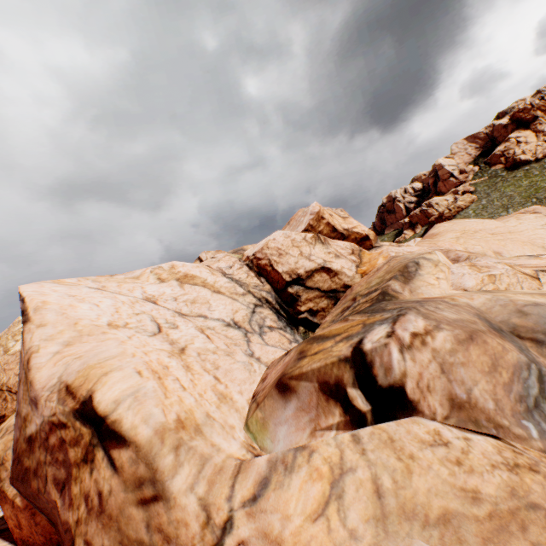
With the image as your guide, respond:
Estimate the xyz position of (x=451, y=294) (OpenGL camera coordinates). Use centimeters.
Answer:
(662, -81, -1012)

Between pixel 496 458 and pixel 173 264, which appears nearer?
pixel 496 458

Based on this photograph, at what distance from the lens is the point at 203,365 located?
1030 centimetres

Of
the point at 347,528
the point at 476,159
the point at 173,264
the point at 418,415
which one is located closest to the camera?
the point at 347,528

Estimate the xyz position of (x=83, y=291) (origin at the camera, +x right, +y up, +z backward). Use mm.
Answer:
(-8262, -798, -11883)

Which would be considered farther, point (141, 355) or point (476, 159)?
point (476, 159)

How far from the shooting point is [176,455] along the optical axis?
5492 millimetres

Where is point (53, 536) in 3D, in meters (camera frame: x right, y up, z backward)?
(-10.72, -12.85, -13.33)

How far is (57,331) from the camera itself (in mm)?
8602

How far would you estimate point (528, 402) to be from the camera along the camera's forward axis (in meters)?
6.36

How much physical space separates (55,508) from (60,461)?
162cm

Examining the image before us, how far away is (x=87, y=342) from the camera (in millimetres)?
8672

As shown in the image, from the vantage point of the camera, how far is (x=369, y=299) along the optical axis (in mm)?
11359

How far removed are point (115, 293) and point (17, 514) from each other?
13119 mm

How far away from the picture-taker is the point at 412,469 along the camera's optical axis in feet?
17.1

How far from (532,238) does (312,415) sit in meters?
24.5

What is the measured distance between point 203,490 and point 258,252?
16307mm

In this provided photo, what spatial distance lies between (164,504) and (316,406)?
3.81m

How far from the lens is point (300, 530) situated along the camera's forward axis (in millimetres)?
4652

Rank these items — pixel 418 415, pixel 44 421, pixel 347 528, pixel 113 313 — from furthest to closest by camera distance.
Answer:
pixel 113 313
pixel 44 421
pixel 418 415
pixel 347 528

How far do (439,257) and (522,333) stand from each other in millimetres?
6700

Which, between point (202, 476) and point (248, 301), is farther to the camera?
point (248, 301)

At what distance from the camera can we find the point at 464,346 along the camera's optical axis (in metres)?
6.56
